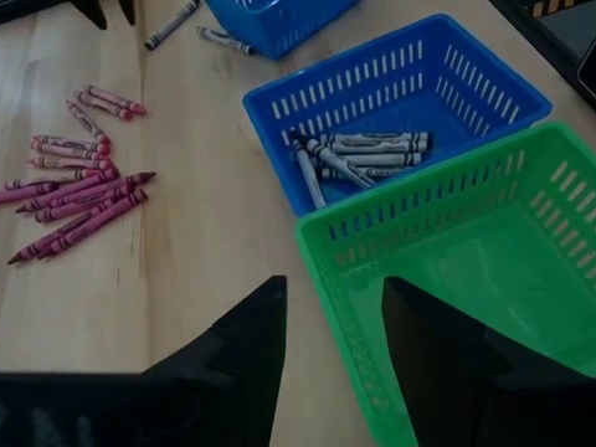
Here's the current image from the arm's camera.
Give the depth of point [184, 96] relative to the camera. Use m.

approx. 0.375 m

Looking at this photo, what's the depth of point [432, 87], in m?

approx. 0.304 m

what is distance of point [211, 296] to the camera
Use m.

approx. 0.261 m

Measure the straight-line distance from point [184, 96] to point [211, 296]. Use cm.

approx. 20.7 cm

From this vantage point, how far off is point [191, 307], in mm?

approx. 260 mm

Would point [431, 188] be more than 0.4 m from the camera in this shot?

no

